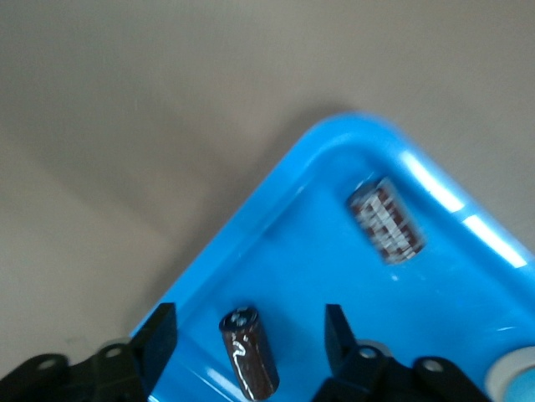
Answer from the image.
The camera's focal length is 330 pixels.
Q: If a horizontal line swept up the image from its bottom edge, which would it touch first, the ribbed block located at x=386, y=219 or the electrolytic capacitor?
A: the electrolytic capacitor
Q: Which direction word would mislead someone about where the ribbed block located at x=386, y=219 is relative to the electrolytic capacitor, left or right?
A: left
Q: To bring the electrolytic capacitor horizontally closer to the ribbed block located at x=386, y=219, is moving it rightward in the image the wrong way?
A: no
